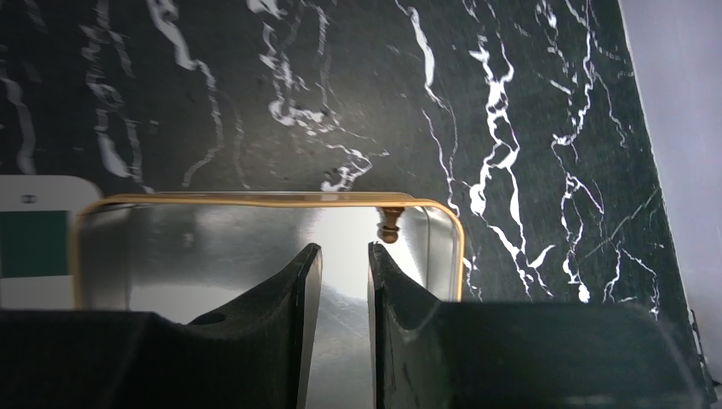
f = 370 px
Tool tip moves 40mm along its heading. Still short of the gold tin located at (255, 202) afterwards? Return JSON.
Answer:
{"estimate": false}
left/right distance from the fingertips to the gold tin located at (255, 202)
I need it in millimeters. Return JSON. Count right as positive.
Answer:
{"right_mm": -40}
